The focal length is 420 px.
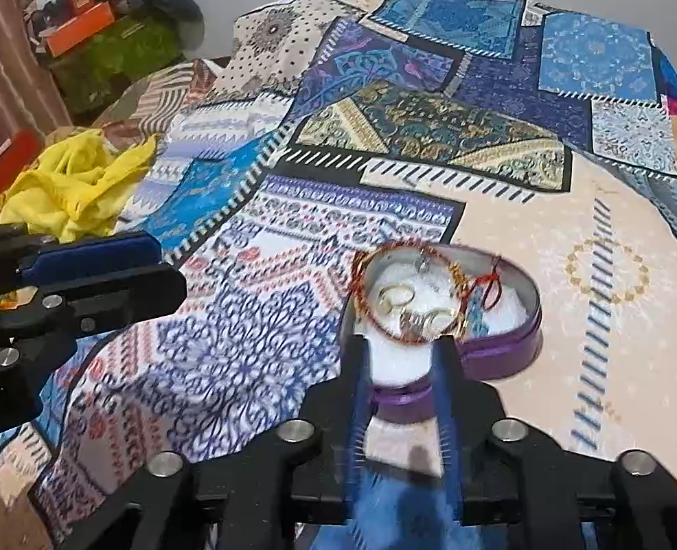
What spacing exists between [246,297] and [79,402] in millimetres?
135

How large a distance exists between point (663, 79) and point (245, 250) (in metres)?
0.640

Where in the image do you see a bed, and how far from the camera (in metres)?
(613,231), 0.240 metres

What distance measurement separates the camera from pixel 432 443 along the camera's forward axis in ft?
0.592

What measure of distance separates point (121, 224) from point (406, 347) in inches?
20.22

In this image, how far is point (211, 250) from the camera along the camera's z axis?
12.01 inches

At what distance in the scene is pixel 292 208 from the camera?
1.093 ft

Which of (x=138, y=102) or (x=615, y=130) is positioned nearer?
(x=615, y=130)

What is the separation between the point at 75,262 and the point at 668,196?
52.6 centimetres

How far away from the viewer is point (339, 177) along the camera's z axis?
0.337m

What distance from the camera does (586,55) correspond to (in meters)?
0.514

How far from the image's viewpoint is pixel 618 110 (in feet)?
1.540

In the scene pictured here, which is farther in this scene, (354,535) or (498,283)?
(498,283)

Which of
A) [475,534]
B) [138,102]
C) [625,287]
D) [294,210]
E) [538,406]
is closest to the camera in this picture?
[475,534]

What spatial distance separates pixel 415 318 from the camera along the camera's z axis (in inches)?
8.37

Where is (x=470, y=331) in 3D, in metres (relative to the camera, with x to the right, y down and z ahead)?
(0.063, 0.028, 0.196)

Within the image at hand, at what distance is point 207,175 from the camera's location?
0.373 meters

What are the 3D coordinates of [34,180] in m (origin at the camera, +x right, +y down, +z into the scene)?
(-0.504, -0.139, 0.552)
